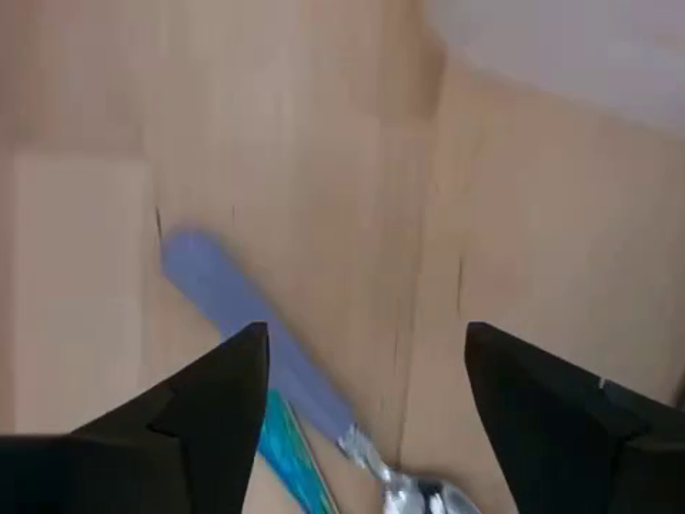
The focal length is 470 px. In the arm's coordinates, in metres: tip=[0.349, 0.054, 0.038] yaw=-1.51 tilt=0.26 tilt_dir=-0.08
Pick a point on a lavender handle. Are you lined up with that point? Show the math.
Lavender handle: at (201, 270)
Going straight down, the gripper lands at: (357, 300)
Gap right in the image ≈ -0.050 m
Gap up in the image ≈ 0.011 m
Image right, in the arm's axes = (cos(yaw), sin(yaw)) = (cos(-1.51), sin(-1.51)) = (0.061, -0.998)
Image up, in the arm's axes = (-sin(yaw), cos(yaw)) = (0.998, 0.061)
Move = gap right × image right + gap up × image up = -0.050 × (0.061, -0.998) + 0.011 × (0.998, 0.061) = (0.008, 0.051) m
Target = tip + move = (0.349, 0.054) + (0.008, 0.051) = (0.357, 0.105) m
Distance to move = √(0.008² + 0.051²) = 0.052 m
Lined up (within 0.02 m)? 0.052 ≥ 0.02, so no
